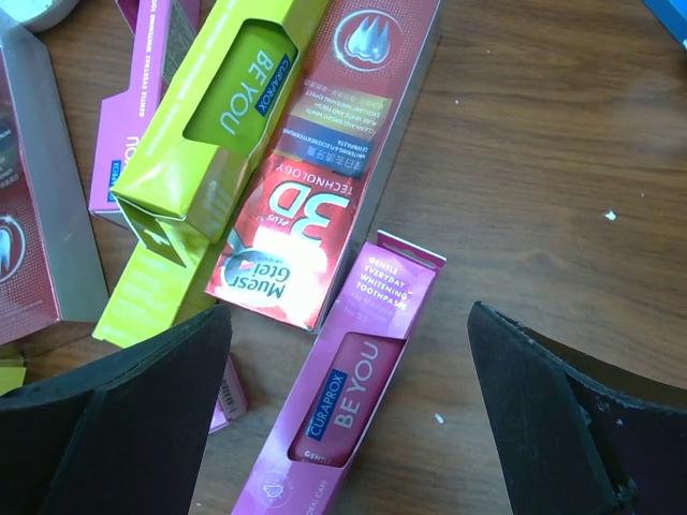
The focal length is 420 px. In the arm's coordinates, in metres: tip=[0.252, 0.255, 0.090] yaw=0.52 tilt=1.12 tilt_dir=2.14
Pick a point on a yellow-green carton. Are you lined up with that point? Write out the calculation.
Yellow-green carton: pixel (216, 107)
Spot straight below the gripper: (359, 326)
Gap right in the picture ≈ -0.057 m
Gap up in the picture ≈ 0.088 m
Picture right, in the arm's axes = (cos(yaw), sin(yaw)) = (cos(0.52), sin(0.52)) = (0.868, 0.497)
Picture up, in the arm's axes = (-sin(yaw), cos(yaw)) = (-0.497, 0.868)
Move = gap right × picture right + gap up × picture up = -0.057 × (0.868, 0.497) + 0.088 × (-0.497, 0.868) = (-0.093, 0.048) m
Target = tip + move = (0.252, 0.255) + (-0.093, 0.048) = (0.159, 0.303) m
Distance to move = √((-0.093)² + 0.048²) = 0.105 m
Lined up (within 0.02 m)? 0.105 ≥ 0.02, so no
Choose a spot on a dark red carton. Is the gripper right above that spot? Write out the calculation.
Dark red carton: pixel (323, 205)
Spot straight below the gripper: (359, 326)
Gap right in the picture ≈ -0.016 m
Gap up in the picture ≈ 0.055 m
Picture right, in the arm's axes = (cos(yaw), sin(yaw)) = (cos(0.52), sin(0.52)) = (0.868, 0.497)
Picture up, in the arm's axes = (-sin(yaw), cos(yaw)) = (-0.497, 0.868)
Move = gap right × picture right + gap up × picture up = -0.016 × (0.868, 0.497) + 0.055 × (-0.497, 0.868) = (-0.041, 0.040) m
Target = tip + move = (0.252, 0.255) + (-0.041, 0.040) = (0.211, 0.295) m
Distance to move = √((-0.041)² + 0.040²) = 0.057 m
Lined up (within 0.02 m)? 0.057 ≥ 0.02, so no
